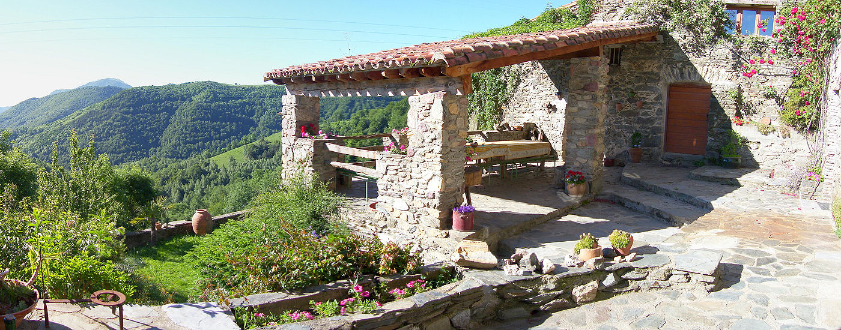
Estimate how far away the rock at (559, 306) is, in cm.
519.9
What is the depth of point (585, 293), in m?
5.246
